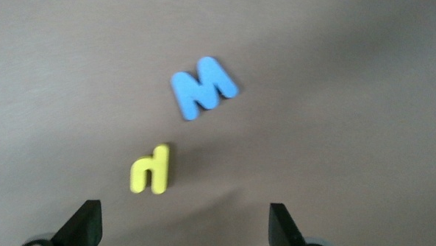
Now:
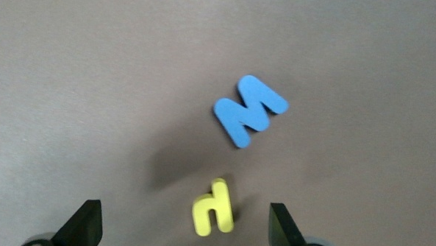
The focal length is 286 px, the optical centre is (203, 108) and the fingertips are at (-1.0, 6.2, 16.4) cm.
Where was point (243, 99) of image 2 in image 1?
[199, 77]
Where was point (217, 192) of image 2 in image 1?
[158, 155]
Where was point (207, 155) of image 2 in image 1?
[157, 121]
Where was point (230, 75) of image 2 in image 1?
[191, 54]
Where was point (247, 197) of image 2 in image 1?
[186, 164]
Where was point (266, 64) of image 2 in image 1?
[226, 52]
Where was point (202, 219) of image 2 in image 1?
[138, 177]
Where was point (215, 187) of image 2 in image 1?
[157, 150]
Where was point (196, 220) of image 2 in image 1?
[133, 177]
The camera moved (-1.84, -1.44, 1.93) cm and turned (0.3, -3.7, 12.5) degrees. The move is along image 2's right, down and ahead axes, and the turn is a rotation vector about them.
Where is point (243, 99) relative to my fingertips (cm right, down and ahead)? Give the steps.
Match in image 1: (199, 77)
Lens distortion: small
Corrected for the turn = (199, 77) rotated by (-0.3, 3.7, -12.5) degrees = (211, 78)
Disparity in x = 211 − 243 = -32 px
Pixels from centre = 211 − 203 = 8 px
Depth = (focal length × move right − pixels from centre × move ahead) ÷ disparity = (286 × (-1.84) − 8 × 1.93) ÷ (-32) = (-526.24 − 15.44) ÷ (-32) = -541.68 ÷ (-32) = 16.9 cm
Right of the camera = (x − centre x) × depth ÷ focal length = (243 − 203) × 16.9 ÷ 286 = 2.4 cm
Down from the camera = (y − centre y) × depth ÷ focal length = (99 − 108) × 16.9 ÷ 286 = -0.5 cm
Offset = (right, down, depth) − fingertips = (2.4, -0.5, 16.9) − (-1.0, 6.2, 16.4) = (3.4, -6.7, 0.5) cm
Is that point where the fingertips would close? no
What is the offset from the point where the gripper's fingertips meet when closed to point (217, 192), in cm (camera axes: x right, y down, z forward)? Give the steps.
Match in image 1: (158, 155)
Lens distortion: small
Corrected for the turn = (158, 155) rotated by (-0.3, 3.7, -12.5) degrees = (188, 163)
Disparity in x = 188 − 217 = -29 px
Pixels from centre = 188 − 203 = -15 px
Depth = (focal length × move right − pixels from centre × move ahead) ÷ disparity = (286 × (-1.84) − (-15) × 1.93) ÷ (-29) = (-526.24 − (-28.95)) ÷ (-29) = -497.29 ÷ (-29) = 17.1 cm
Right of the camera = (x − centre x) × depth ÷ focal length = (217 − 203) × 17.1 ÷ 286 = 0.8 cm
Down from the camera = (y − centre y) × depth ÷ focal length = (192 − 108) × 17.1 ÷ 286 = 5.0 cm
Offset = (right, down, depth) − fingertips = (0.8, 5.0, 17.1) − (-1.0, 6.2, 16.4) = (1.8, -1.2, 0.7) cm
Is that point where the fingertips would close? maybe
